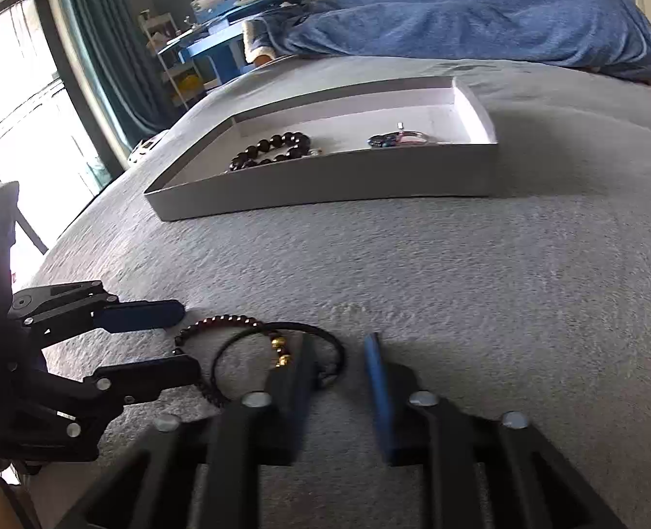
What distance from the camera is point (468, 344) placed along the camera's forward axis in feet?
0.36

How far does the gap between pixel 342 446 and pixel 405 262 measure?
9.4cm

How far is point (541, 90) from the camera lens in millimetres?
312

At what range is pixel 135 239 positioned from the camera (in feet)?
0.87

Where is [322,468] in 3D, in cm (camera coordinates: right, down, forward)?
(-0.2, 7.3, 9.0)

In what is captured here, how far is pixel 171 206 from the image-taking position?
241mm

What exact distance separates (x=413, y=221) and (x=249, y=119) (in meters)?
0.30

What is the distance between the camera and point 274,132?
1.150 ft

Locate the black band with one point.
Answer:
(245,342)

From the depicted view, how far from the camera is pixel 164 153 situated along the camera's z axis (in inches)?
17.72

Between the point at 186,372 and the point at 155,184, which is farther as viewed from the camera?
the point at 155,184

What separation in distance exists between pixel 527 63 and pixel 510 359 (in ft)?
2.59

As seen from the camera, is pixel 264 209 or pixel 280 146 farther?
pixel 280 146

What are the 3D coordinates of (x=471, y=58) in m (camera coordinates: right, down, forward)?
(0.397, -0.578, 0.611)

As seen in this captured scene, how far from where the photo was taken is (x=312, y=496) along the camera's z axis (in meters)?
0.08

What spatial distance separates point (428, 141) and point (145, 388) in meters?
0.26

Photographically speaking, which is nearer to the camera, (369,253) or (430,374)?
(430,374)

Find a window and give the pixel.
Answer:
(12, 99)

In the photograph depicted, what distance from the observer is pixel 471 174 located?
6.20 inches
